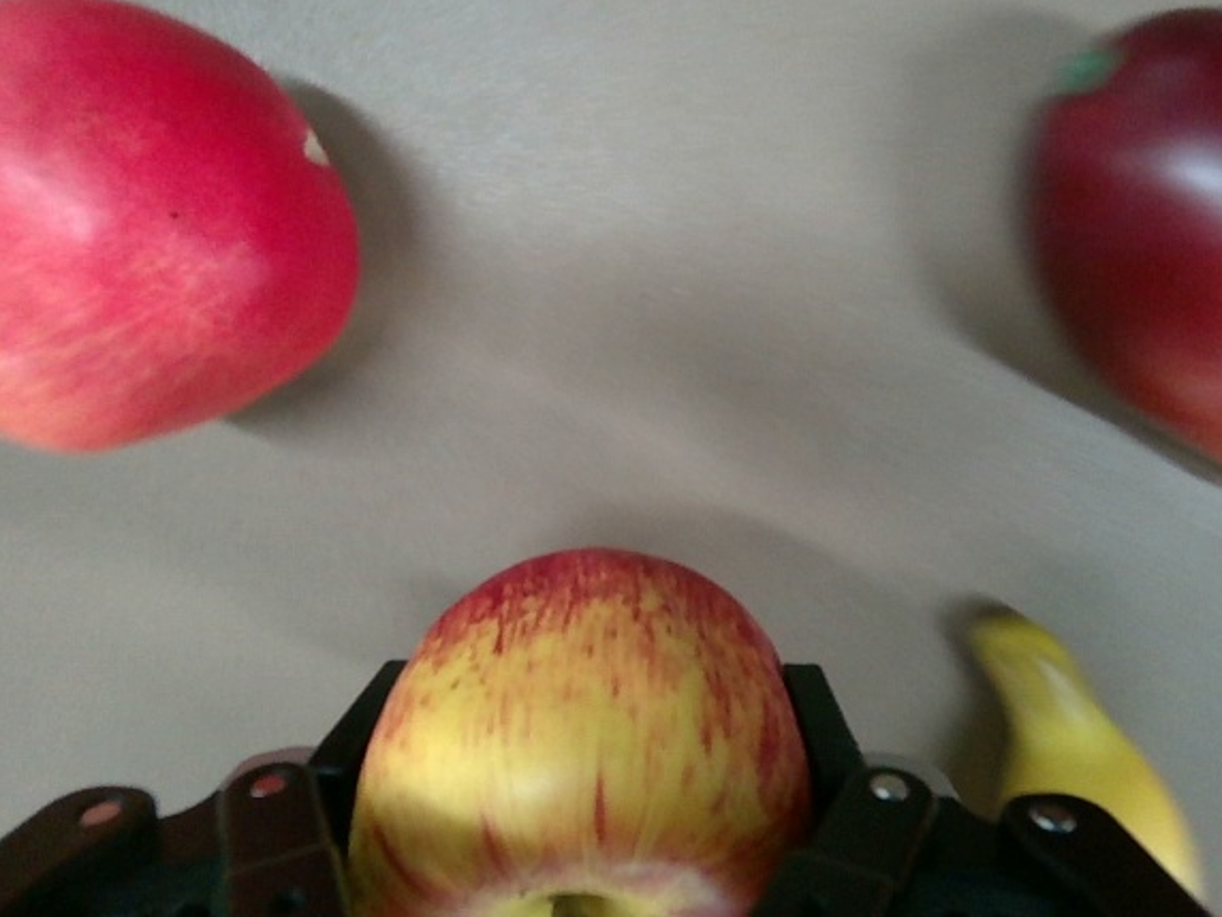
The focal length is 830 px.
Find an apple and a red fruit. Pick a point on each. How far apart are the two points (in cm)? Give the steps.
Apple: pixel (582, 715), depth ≈ 10.5 cm
Red fruit: pixel (148, 221), depth ≈ 12.1 cm
Offset across the image ≈ 9.3 cm
Depth offset = 12.1 - 10.5 = 1.6 cm
Straight-line distance = √(offset across the image² + depth offset²) = √(9.3² + 1.6²) = 9.4 cm
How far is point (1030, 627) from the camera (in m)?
0.192
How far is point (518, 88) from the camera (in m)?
0.177
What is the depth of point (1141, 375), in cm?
14.9
